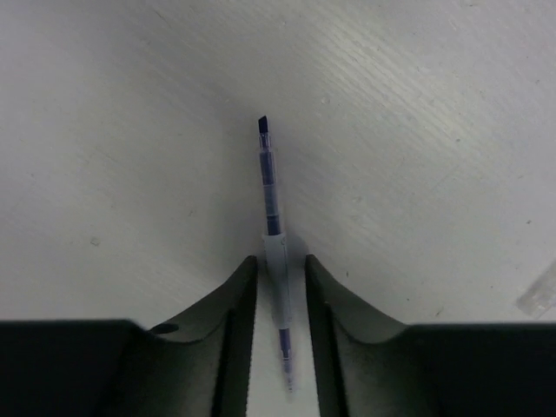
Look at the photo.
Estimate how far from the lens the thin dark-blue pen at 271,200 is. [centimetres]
I'd say 13.4 centimetres.
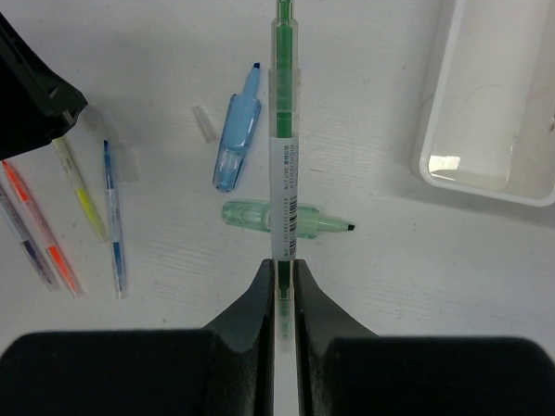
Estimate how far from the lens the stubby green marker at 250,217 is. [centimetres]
I'd say 31.6 centimetres.
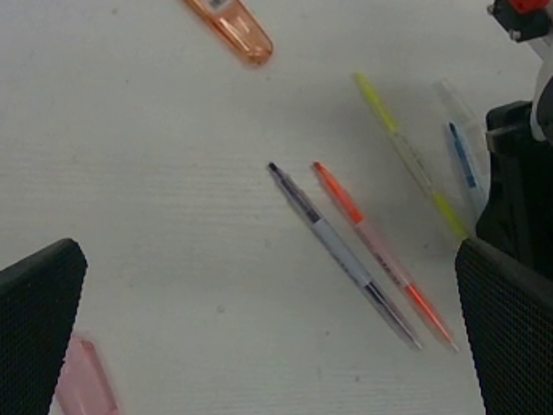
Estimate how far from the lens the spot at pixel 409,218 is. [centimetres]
I'd say 39.3 centimetres.
